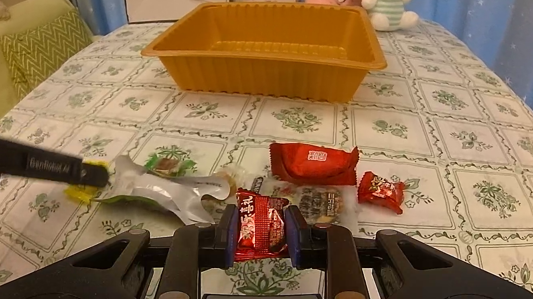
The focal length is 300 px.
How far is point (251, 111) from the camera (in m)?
0.33
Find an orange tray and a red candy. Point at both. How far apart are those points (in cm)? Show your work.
Orange tray: pixel (230, 34), depth ≈ 48.0 cm
Red candy: pixel (377, 189), depth ≈ 21.0 cm
Difference in the image plane ≈ 25.6 cm
Depth difference = 48.0 − 21.0 = 27.0 cm
Straight-line distance = √(difference in the image plane² + depth difference²) = √(25.6² + 27.0²) = 37.2 cm
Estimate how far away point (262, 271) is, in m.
0.18
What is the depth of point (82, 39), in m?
1.11
